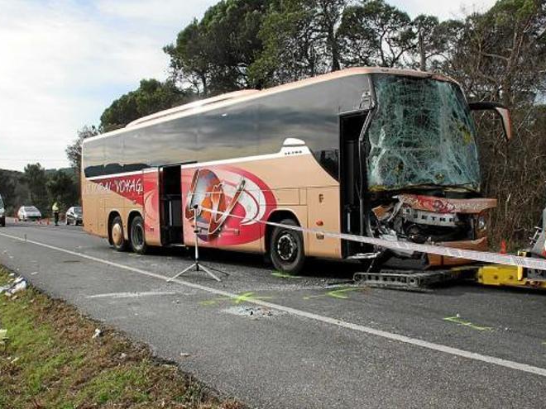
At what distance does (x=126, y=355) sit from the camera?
5.83 metres

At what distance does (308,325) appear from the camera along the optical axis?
22.0 ft

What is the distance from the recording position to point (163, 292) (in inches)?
372

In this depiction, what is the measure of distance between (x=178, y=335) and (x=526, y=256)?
4549 millimetres

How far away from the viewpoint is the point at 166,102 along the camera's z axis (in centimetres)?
3954

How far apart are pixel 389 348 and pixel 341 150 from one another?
453 cm

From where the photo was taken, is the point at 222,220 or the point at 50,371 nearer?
the point at 50,371

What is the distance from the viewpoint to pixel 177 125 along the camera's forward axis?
14.2 meters

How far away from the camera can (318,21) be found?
1146 inches

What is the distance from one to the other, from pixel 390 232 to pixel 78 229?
98.6 feet

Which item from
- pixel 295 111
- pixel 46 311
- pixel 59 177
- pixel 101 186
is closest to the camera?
pixel 46 311

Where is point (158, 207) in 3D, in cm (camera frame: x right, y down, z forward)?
(-289, 8, 1493)

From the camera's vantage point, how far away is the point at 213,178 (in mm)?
12805

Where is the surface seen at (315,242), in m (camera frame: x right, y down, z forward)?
(0.72, 0.65, 10.10)

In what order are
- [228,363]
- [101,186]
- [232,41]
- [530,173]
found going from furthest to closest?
[232,41] → [101,186] → [530,173] → [228,363]

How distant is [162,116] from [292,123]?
222 inches

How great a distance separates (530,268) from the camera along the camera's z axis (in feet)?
23.0

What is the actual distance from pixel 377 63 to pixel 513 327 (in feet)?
80.3

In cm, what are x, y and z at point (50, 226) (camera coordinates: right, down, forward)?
(-1510, 152, 4009)

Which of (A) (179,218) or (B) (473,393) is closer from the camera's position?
(B) (473,393)

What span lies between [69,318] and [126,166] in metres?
9.12

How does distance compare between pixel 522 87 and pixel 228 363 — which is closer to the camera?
pixel 228 363

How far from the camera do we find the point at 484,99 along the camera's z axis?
16.8 m
